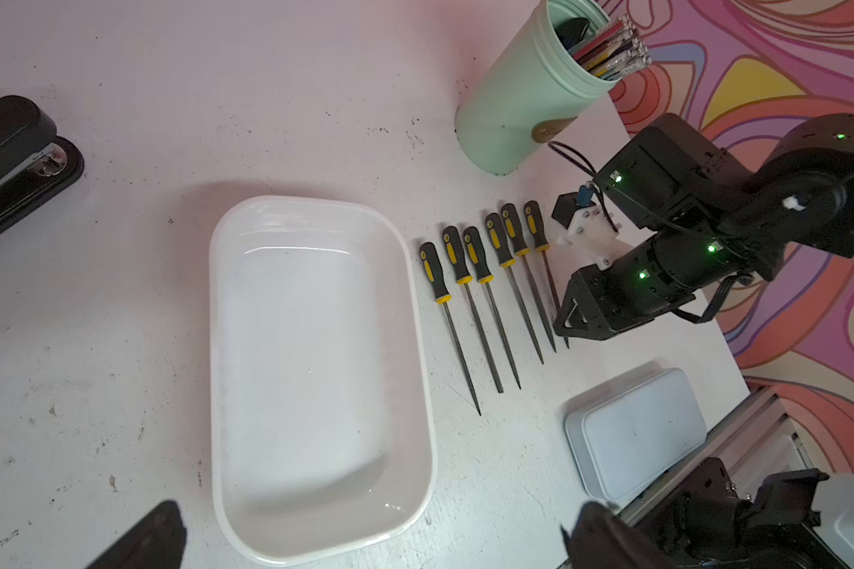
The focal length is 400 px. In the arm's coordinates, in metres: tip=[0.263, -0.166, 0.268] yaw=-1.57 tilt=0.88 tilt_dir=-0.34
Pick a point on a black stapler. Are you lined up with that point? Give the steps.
Black stapler: pixel (3, 163)
Going straight down, the gripper lands at: (252, 474)
Gap right in the image ≈ -0.187 m
Gap up in the image ≈ 0.186 m
Image right, in the arm's axes = (cos(yaw), sin(yaw)) = (cos(-1.57), sin(-1.57)) = (0.001, -1.000)
Image up, in the arm's axes = (-sin(yaw), cos(yaw)) = (1.000, 0.001)
Move = gap right × image right + gap up × image up = -0.187 × (0.001, -1.000) + 0.186 × (1.000, 0.001) = (0.186, 0.187) m
Target = tip + move = (0.263, -0.166) + (0.186, 0.187) = (0.449, 0.021) m
Length of the move = √(0.186² + 0.187²) = 0.264 m
Lined up (within 0.02 m)? 0.264 ≥ 0.02, so no
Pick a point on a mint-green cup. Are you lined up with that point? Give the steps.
Mint-green cup: pixel (532, 93)
Going straight down, the gripper lands at: (252, 474)
Gap right in the image ≈ 0.230 m
Gap up in the image ≈ 0.338 m
Image right, in the arm's axes = (cos(yaw), sin(yaw)) = (cos(-1.57), sin(-1.57)) = (0.001, -1.000)
Image up, in the arm's axes = (-sin(yaw), cos(yaw)) = (1.000, 0.001)
Move = gap right × image right + gap up × image up = 0.230 × (0.001, -1.000) + 0.338 × (1.000, 0.001) = (0.338, -0.230) m
Target = tip + move = (0.263, -0.166) + (0.338, -0.230) = (0.601, -0.396) m
Length of the move = √(0.338² + (-0.230)²) = 0.409 m
Lined up (within 0.02 m)? 0.409 ≥ 0.02, so no
